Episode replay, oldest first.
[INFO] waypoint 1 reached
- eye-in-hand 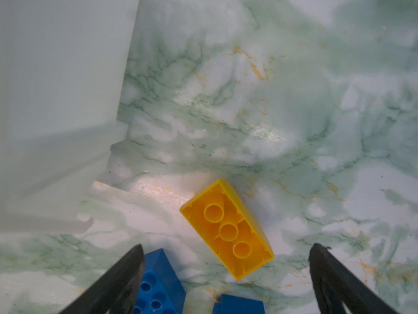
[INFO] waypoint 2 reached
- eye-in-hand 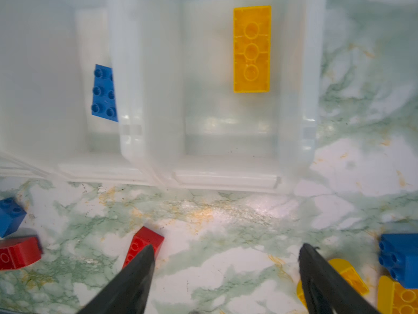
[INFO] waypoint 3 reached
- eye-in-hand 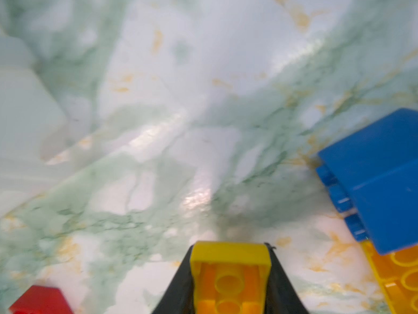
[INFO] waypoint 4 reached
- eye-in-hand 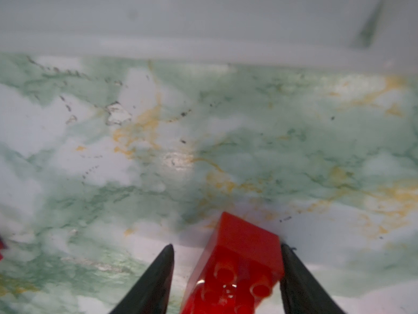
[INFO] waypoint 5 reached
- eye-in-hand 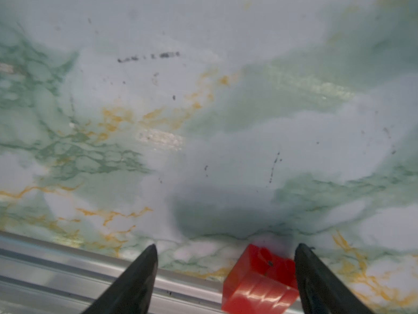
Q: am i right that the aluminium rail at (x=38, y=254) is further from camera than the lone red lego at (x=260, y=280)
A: yes
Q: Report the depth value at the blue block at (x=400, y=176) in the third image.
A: Looks like 5.1 cm.
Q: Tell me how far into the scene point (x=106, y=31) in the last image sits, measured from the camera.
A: 7.7 cm from the camera.
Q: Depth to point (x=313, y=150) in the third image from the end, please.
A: 8.4 cm.
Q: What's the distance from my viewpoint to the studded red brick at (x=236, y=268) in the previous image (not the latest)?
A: About 7.3 cm from the camera.
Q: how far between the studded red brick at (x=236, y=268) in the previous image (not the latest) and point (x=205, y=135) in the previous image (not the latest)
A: The distance is about 5.3 cm.
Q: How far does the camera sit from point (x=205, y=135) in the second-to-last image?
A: It's 7.8 cm away.
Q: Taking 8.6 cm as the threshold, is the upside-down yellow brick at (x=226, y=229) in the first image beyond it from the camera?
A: yes
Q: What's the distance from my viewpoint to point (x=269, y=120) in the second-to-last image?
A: I'd estimate 7.0 cm.
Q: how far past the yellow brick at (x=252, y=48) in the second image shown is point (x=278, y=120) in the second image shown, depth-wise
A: Roughly 2.6 cm farther from the camera.
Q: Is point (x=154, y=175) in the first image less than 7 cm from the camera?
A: no
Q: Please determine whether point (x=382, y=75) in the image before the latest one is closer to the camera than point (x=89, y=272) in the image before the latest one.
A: yes
